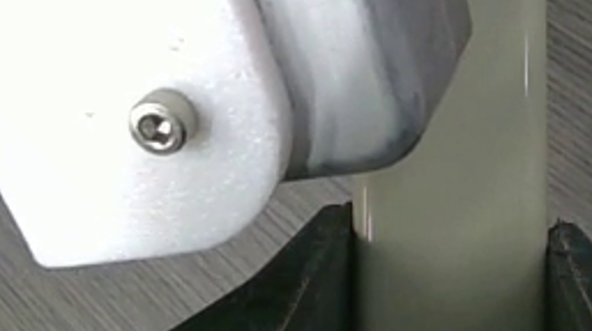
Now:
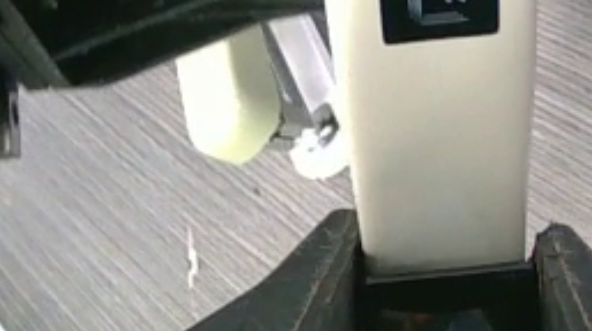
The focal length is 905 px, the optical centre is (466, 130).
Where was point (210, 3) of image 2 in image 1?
moved
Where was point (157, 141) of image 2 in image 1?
hidden
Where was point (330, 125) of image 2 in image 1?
hidden
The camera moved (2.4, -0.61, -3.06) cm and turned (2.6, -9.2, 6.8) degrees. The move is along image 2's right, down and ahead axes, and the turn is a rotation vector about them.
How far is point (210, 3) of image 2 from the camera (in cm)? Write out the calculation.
Same point in image 1: it moved, so can't triangulate
Depth ≈ 20.8 cm
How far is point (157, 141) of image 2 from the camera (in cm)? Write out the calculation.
Same point in image 1: hidden, so can't triangulate
Depth ≈ 38.1 cm
